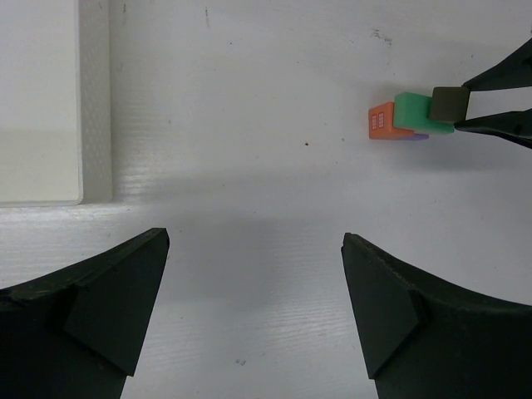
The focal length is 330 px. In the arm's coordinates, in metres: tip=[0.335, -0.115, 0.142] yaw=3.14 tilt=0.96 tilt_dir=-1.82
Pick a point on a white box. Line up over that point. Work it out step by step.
White box: pixel (40, 99)
Where the gripper would land: (207, 227)
Error right in the picture ≈ -0.122 m
Error up in the picture ≈ 0.093 m
Picture right, in the arm's axes = (cos(yaw), sin(yaw)) = (cos(3.14), sin(3.14)) = (-1.000, 0.002)
Picture up, in the arm's axes = (-sin(yaw), cos(yaw)) = (-0.002, -1.000)
Move = error right × picture right + error up × picture up = -0.122 × (-1.000, 0.002) + 0.093 × (-0.002, -1.000) = (0.122, -0.093) m
Goal = tip + move = (0.335, -0.115) + (0.122, -0.093) = (0.457, -0.208) m
Distance to move = √(0.122² + (-0.093)²) = 0.153 m
Lined up already (within 0.02 m)? 0.153 ≥ 0.02, so no
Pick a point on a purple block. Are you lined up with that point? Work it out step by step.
Purple block: pixel (414, 137)
Where the gripper would land: (207, 227)
Error right in the picture ≈ 0.201 m
Error up in the picture ≈ 0.088 m
Picture right, in the arm's axes = (cos(yaw), sin(yaw)) = (cos(3.14), sin(3.14)) = (-1.000, 0.002)
Picture up, in the arm's axes = (-sin(yaw), cos(yaw)) = (-0.002, -1.000)
Move = error right × picture right + error up × picture up = 0.201 × (-1.000, 0.002) + 0.088 × (-0.002, -1.000) = (-0.201, -0.088) m
Goal = tip + move = (0.335, -0.115) + (-0.201, -0.088) = (0.134, -0.203) m
Distance to move = √((-0.201)² + (-0.088)²) = 0.219 m
Lined up (within 0.02 m)? 0.219 ≥ 0.02, so no
